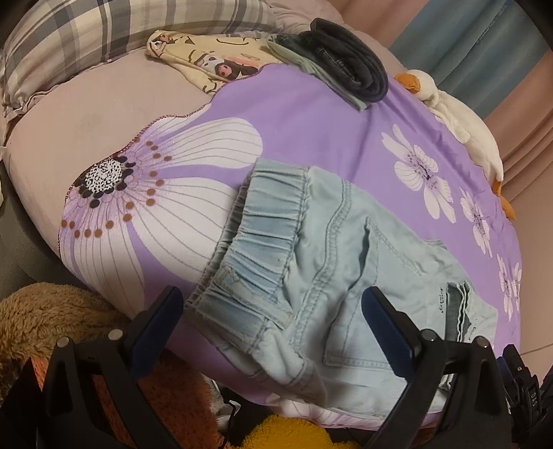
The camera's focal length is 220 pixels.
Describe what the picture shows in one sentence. A folded light-blue denim garment lies on a purple flowered cover on a bed, with other folded cloths and a white plush toy behind it and dark gripper fingers in the foreground.
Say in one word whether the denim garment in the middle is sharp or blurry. Sharp
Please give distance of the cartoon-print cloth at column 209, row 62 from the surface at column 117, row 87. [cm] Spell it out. twelve centimetres
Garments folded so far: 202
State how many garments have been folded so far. So far, 202 garments have been folded.
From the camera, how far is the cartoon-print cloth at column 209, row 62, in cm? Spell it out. twenty-one centimetres
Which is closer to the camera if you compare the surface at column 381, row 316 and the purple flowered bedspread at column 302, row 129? the surface at column 381, row 316
